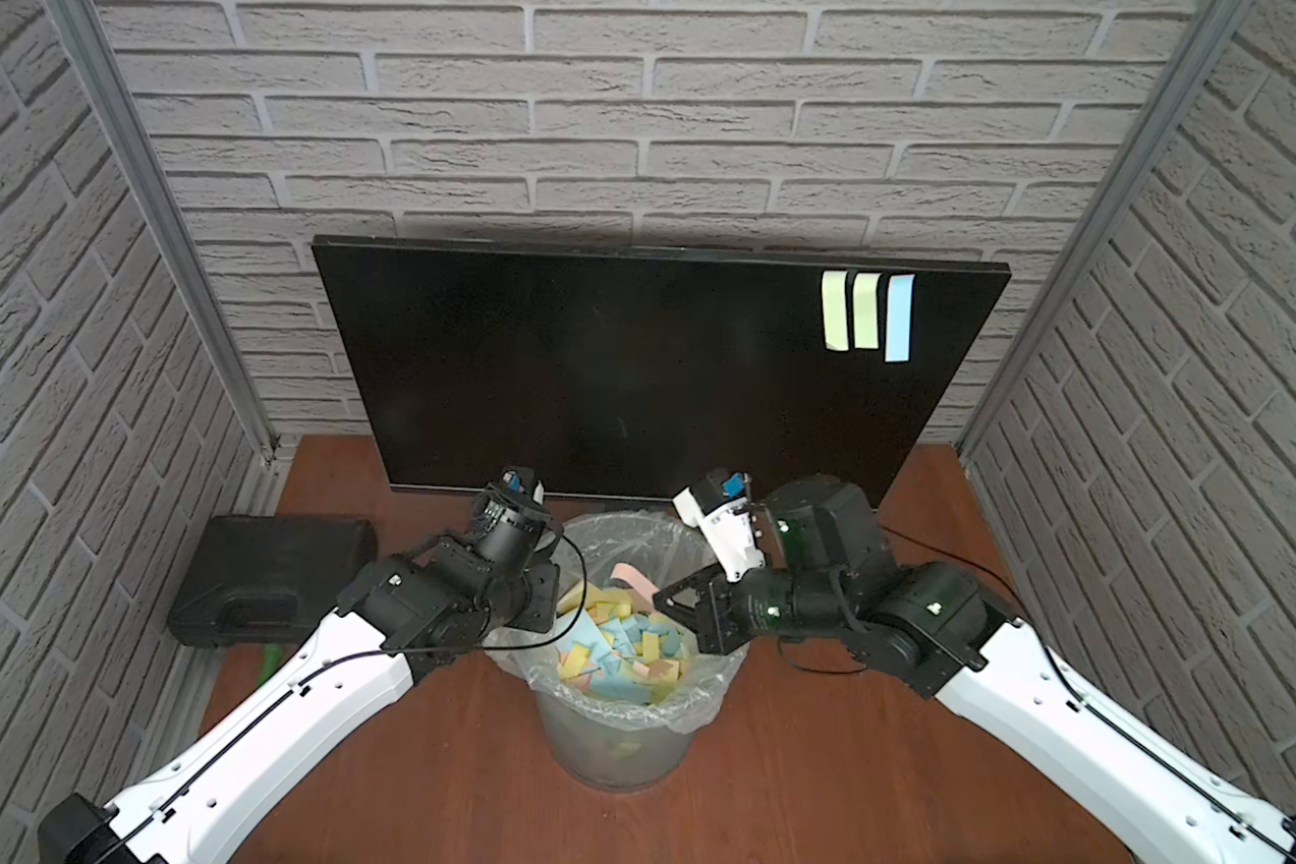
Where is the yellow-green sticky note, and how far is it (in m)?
(865, 285), 0.651 m
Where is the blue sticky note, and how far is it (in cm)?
(900, 286), 64.6 cm
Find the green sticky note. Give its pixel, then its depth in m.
(834, 282), 0.649 m
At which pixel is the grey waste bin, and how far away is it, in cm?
(597, 752), 77.0 cm
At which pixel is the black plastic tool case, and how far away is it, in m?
(238, 588), 0.959 m
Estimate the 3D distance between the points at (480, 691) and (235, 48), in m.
0.792
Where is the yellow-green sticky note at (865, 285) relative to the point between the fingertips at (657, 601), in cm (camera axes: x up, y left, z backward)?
28.6, -17.9, 5.0
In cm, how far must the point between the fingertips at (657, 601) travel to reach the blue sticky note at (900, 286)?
35.5
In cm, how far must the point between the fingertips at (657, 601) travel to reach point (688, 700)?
9.7
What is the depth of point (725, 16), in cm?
78.2
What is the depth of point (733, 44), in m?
0.804
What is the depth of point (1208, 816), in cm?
41.3
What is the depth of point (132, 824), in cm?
40.7
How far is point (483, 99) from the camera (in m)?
0.847
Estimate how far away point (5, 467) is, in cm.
69.8
